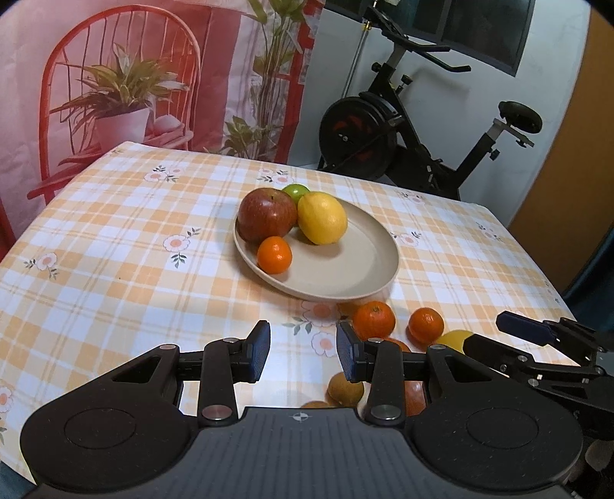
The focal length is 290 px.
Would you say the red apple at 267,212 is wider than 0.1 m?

no

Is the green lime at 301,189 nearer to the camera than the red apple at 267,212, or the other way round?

the red apple

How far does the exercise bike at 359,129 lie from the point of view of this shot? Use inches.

52.0 in

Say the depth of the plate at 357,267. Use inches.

13.0 in

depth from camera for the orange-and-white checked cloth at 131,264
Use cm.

26.8 cm

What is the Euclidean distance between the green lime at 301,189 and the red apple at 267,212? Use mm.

80 mm

